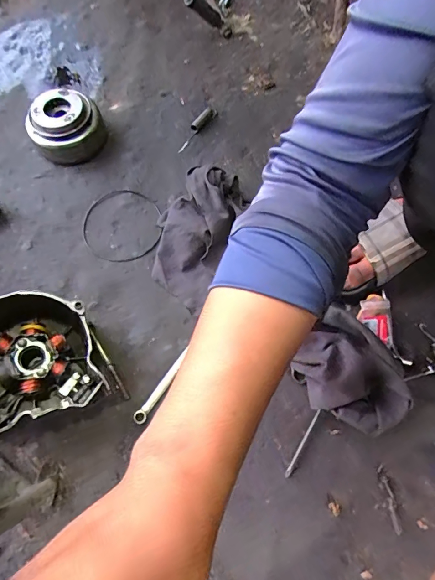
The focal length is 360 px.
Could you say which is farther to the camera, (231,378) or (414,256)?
(414,256)

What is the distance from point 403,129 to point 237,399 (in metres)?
0.189

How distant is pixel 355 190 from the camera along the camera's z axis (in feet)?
0.806

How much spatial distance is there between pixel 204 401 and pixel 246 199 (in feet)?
1.214

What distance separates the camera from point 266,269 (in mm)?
229

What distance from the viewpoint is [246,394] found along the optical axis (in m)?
0.199

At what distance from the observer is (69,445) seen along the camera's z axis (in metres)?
0.425

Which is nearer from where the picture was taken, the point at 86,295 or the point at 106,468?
the point at 106,468

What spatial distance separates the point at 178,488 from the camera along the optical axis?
6.70 inches

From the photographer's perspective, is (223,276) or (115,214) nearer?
(223,276)

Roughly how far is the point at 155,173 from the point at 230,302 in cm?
38.1

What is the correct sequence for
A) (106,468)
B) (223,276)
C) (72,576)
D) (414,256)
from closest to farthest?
1. (72,576)
2. (223,276)
3. (106,468)
4. (414,256)

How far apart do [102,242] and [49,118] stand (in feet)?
0.616

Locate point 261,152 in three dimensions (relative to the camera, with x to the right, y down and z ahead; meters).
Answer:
(0.070, -0.221, 0.576)

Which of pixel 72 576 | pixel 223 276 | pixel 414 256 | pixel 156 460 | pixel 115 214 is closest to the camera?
pixel 72 576

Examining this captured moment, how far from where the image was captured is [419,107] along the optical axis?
8.17 inches

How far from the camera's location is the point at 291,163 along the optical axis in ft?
0.814

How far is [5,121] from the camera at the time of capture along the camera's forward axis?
1.913 feet

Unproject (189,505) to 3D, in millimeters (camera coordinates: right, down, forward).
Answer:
(-13, 101, 168)

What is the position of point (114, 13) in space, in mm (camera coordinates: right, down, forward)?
(-191, -512, 661)

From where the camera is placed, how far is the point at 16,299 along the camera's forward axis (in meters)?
0.392

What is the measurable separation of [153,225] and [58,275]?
5.85 inches

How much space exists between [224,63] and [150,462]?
0.667m
